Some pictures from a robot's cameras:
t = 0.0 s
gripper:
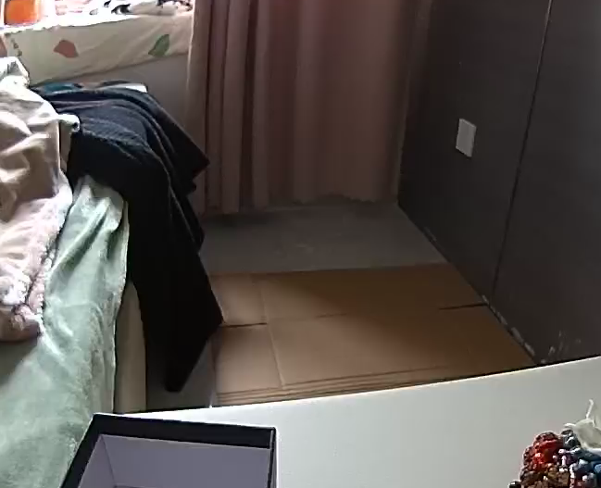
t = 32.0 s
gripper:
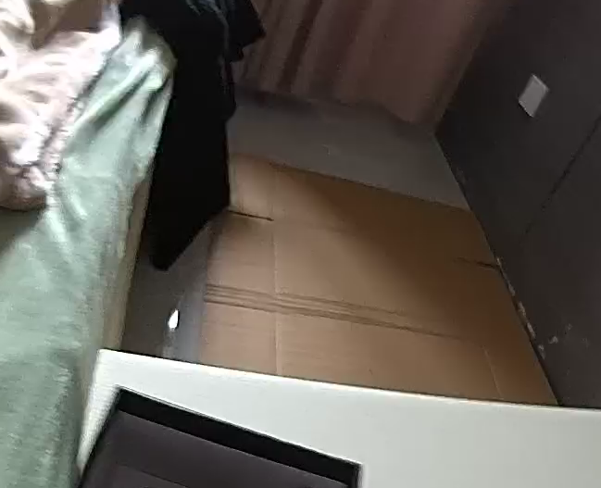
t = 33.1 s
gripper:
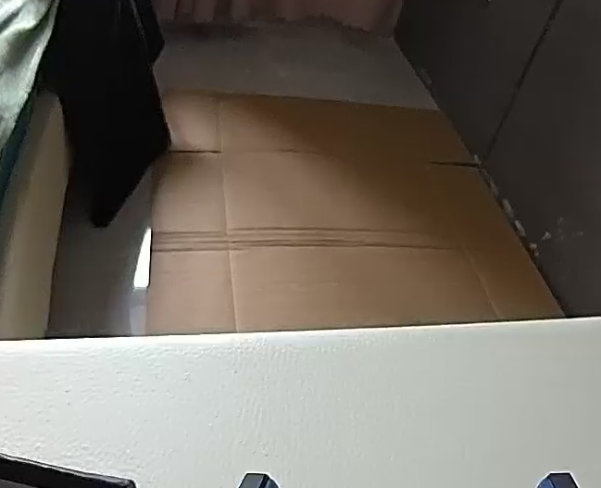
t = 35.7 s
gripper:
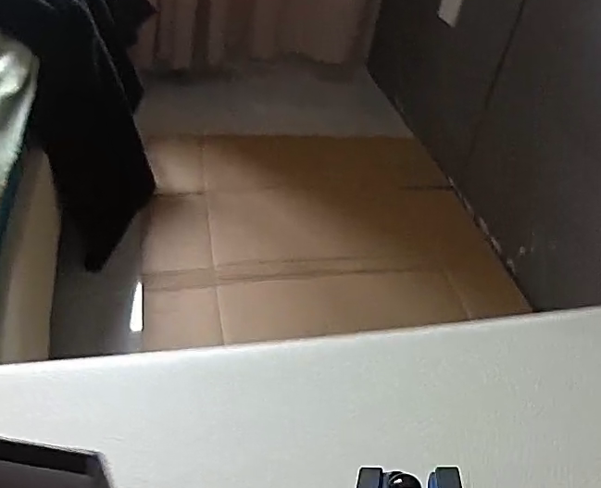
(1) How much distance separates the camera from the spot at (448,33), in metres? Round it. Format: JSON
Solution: {"result_m": 1.2}
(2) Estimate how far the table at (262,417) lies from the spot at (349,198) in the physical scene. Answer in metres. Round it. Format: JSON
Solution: {"result_m": 1.0}
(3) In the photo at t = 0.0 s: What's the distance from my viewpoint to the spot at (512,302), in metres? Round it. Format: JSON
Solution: {"result_m": 1.2}
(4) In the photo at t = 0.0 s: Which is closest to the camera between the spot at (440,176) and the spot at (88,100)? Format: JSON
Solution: {"result": "spot at (88,100)"}
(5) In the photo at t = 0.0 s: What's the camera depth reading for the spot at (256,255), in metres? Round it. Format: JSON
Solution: {"result_m": 1.6}
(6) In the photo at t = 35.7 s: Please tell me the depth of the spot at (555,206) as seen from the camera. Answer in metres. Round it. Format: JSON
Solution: {"result_m": 0.9}
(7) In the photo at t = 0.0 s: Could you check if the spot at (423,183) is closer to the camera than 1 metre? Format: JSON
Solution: {"result": false}
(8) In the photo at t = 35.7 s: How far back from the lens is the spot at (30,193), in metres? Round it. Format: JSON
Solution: {"result_m": 0.7}
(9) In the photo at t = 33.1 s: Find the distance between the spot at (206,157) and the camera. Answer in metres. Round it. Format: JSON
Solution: {"result_m": 1.1}
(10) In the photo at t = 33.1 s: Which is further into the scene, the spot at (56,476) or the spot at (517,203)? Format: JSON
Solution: {"result": "spot at (517,203)"}
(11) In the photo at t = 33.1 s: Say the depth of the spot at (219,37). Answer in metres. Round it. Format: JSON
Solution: {"result_m": 1.5}
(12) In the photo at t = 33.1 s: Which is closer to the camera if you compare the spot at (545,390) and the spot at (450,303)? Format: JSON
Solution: {"result": "spot at (545,390)"}
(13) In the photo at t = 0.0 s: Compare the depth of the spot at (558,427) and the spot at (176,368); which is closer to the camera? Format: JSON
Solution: {"result": "spot at (558,427)"}
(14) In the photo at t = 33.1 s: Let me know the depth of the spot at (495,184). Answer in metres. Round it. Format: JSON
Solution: {"result_m": 1.1}
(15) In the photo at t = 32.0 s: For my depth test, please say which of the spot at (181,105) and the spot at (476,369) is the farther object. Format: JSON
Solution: {"result": "spot at (476,369)"}
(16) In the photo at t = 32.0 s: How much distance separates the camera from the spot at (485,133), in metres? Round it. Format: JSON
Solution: {"result_m": 1.5}
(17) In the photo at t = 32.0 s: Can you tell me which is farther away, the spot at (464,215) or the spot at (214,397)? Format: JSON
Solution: {"result": "spot at (464,215)"}
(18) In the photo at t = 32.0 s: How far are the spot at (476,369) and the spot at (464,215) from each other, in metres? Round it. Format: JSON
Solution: {"result_m": 0.6}
